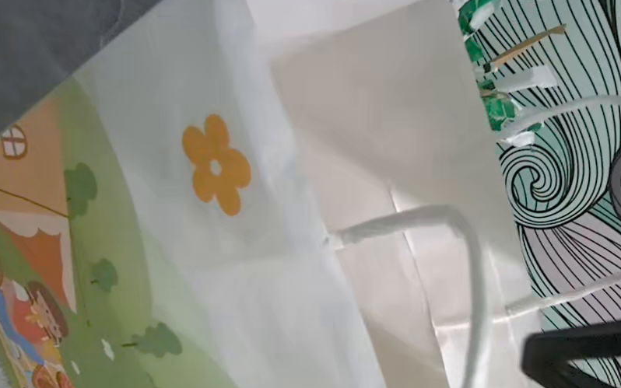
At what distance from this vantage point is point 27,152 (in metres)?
0.212

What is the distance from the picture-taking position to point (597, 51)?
583mm

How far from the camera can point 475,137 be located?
0.226m

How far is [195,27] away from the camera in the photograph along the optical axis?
126 millimetres

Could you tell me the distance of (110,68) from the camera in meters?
0.155

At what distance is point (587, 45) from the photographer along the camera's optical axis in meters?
0.587

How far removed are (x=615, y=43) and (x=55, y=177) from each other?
58.9 cm

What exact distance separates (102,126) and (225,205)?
5.4 centimetres

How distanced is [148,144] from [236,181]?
3.5cm

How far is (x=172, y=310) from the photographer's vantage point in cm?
17.2

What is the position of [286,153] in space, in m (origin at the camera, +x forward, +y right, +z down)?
(0.123, -0.004, -0.008)

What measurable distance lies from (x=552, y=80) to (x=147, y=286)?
306 millimetres

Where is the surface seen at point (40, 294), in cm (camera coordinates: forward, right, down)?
(24.9, -11.5, 4.3)

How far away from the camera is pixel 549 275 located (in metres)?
0.699

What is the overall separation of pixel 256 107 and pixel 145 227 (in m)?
0.064

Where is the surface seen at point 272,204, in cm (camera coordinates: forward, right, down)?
(12.3, -0.8, 0.3)

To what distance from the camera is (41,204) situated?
217mm
